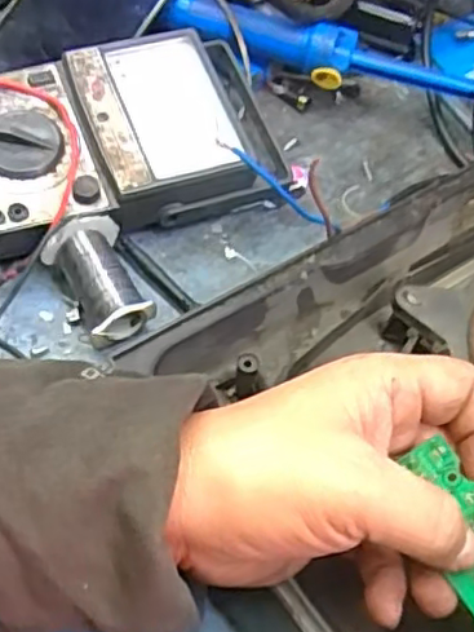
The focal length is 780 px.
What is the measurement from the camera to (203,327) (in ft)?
1.276

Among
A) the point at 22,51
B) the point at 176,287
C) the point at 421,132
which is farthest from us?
the point at 421,132

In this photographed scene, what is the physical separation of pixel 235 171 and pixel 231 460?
0.231m

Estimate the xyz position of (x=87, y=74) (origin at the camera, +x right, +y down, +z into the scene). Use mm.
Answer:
(-90, -145, 467)

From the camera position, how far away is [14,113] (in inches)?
17.83

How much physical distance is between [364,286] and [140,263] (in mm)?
131

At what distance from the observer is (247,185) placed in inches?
18.48

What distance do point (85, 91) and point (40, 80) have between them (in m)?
0.030

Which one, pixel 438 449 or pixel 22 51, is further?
pixel 22 51

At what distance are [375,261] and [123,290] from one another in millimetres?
143

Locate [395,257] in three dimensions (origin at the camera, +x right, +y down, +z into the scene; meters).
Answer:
(0.092, -0.034, 0.451)

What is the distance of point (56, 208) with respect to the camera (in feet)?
1.415

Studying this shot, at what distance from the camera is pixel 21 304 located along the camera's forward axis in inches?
17.02

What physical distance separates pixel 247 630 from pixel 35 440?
14.3 centimetres

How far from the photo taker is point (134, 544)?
261 mm

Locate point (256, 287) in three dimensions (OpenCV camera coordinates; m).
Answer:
(0.010, -0.015, 0.398)

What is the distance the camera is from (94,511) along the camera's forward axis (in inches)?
10.37

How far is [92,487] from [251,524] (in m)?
0.055

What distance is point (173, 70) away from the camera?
1.640ft

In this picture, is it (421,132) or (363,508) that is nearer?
(363,508)

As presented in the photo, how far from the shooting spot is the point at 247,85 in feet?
1.727

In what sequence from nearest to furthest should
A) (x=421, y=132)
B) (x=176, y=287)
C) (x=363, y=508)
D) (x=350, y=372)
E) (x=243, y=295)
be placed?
1. (x=363, y=508)
2. (x=350, y=372)
3. (x=243, y=295)
4. (x=176, y=287)
5. (x=421, y=132)

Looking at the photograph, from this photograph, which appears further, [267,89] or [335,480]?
[267,89]
